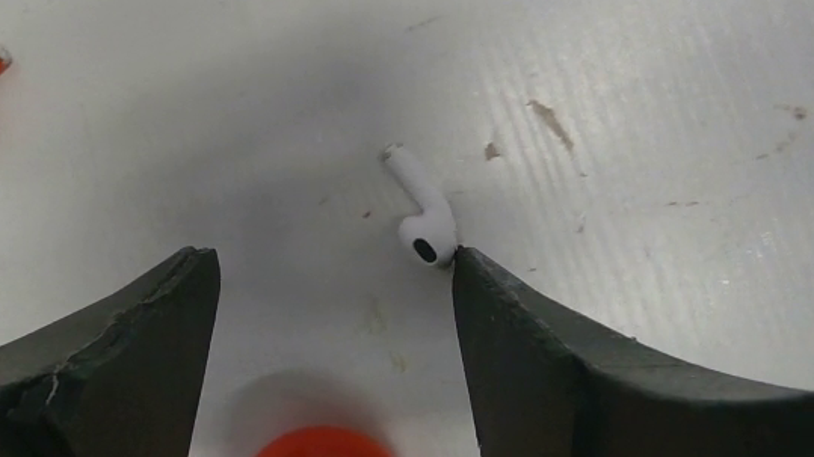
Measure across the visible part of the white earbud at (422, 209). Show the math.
Physical size ≈ 2.9 cm
Edge pixels: (411, 154), (434, 264)
Apparent size = √((434 − 411)² + (264 − 154)²) = 112 px
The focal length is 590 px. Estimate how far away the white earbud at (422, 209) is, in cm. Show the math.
Distance from the camera = focal length × physical size ÷ apparent size = 590 × 2.9 ÷ 112 = 15.3 cm
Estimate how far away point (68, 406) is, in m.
0.070
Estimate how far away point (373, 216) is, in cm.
15.4
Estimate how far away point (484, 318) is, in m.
0.116
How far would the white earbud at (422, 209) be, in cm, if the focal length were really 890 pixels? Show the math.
Distance from the camera = focal length × physical size ÷ apparent size = 890 × 2.9 ÷ 112 = 23.0 cm
